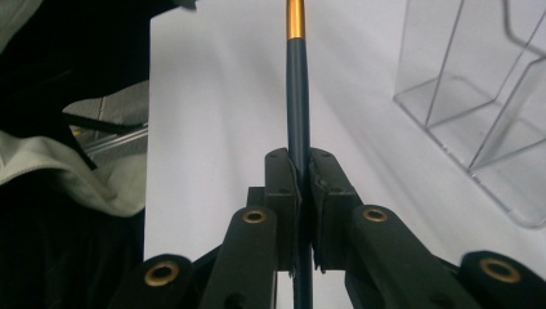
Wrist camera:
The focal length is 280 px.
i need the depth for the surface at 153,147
I'd estimate 254 mm.
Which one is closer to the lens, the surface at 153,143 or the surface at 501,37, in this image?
Going with the surface at 501,37.
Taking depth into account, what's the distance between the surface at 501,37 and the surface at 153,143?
Around 253 mm.
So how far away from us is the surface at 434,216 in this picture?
164 mm, roughly.
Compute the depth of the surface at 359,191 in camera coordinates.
185 mm from the camera.
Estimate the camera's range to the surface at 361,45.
Depth: 284 mm.
